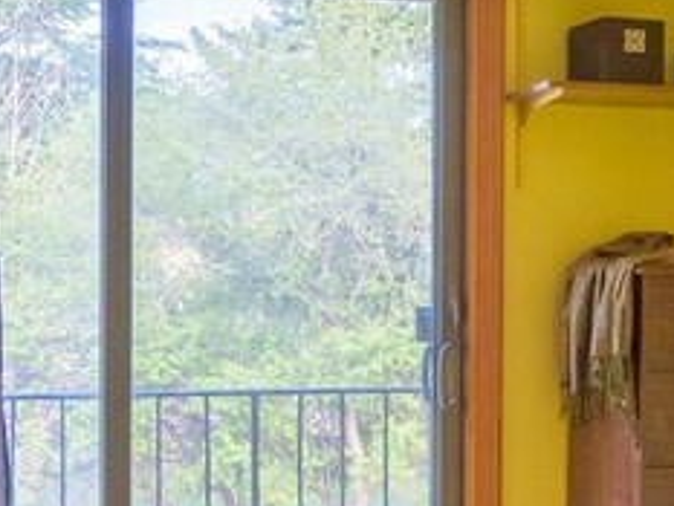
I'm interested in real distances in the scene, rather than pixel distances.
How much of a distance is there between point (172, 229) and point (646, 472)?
123 cm

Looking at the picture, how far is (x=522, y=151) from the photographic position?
3.63 meters

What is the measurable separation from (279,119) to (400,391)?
72cm

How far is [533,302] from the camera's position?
12.0ft

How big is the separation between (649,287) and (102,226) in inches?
49.1

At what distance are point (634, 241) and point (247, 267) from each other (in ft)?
3.05

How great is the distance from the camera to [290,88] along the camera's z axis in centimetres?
359

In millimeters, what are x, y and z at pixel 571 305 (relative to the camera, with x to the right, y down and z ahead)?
(558, 123, 3510)

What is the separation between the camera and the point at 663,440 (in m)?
3.21

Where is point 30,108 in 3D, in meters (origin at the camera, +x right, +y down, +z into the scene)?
(-0.70, -0.33, 3.50)

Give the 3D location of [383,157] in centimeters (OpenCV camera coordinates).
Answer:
(11, -23, 363)

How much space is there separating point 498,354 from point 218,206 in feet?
2.49

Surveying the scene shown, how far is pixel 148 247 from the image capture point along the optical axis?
11.5 feet

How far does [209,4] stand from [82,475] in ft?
3.88

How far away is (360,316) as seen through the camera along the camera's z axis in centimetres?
361

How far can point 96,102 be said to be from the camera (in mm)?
3507

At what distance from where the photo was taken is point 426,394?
3627mm

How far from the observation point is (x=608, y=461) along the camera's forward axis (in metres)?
3.37
